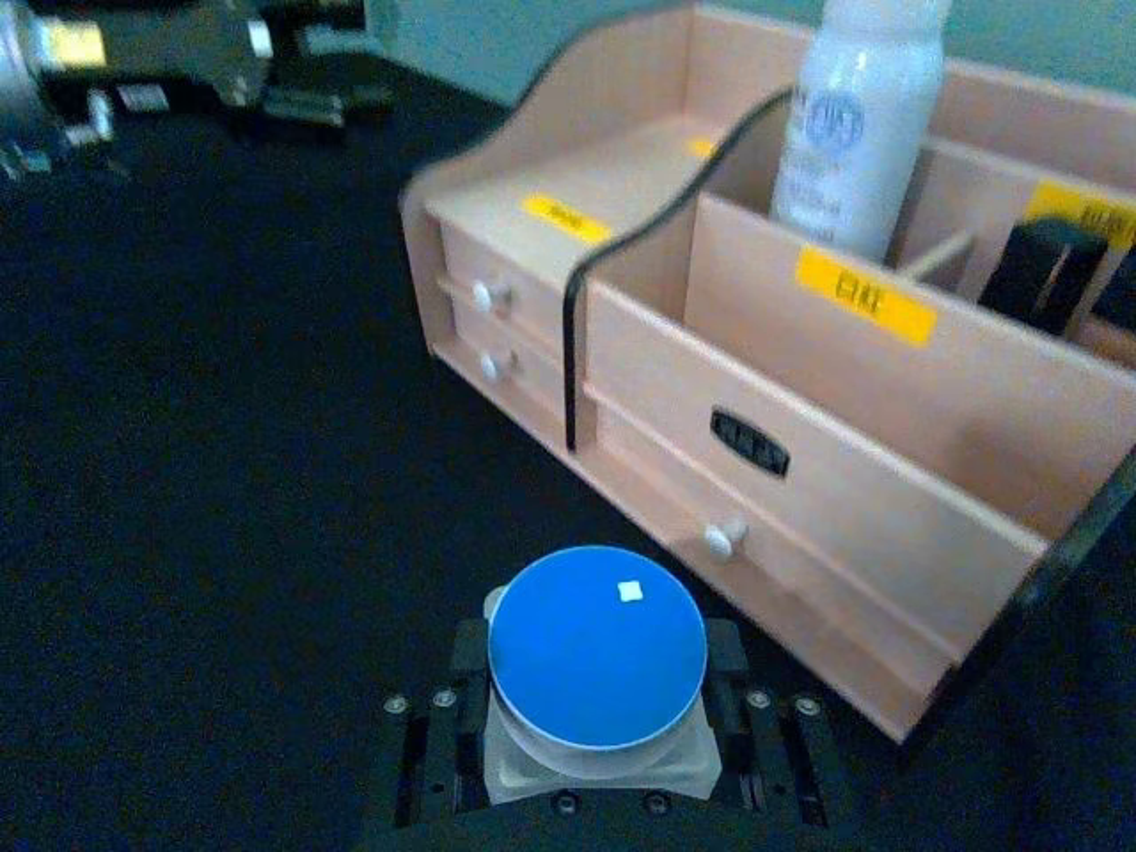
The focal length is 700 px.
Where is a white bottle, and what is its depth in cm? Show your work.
Position in the image: (870, 84)
Edges: (795, 93), (924, 134)
Apparent size = √((924 - 795)² + (134 - 93)²) = 135 px
Physical size ≈ 4.3 cm
Depth = focal length × physical size / apparent size = 700 × 4.3 / 135 = 22.3 cm
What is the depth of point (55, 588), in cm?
26.8
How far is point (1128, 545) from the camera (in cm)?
26.6
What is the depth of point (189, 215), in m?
0.494
